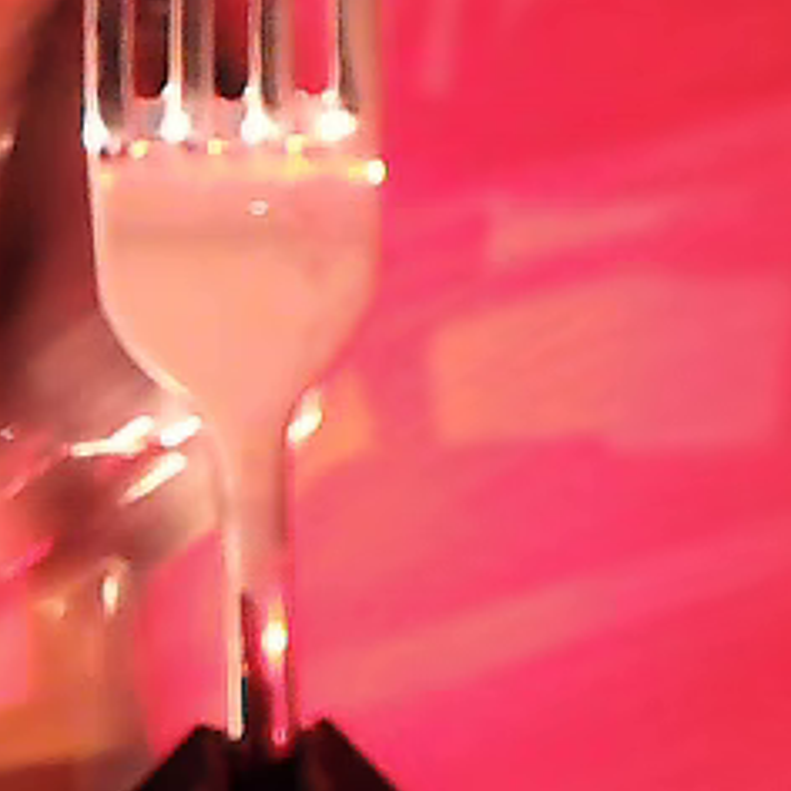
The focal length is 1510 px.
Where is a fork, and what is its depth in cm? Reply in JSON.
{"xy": [236, 206], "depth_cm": 13.7}
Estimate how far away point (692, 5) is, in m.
0.183
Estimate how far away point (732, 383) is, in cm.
18.4
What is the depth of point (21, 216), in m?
0.164
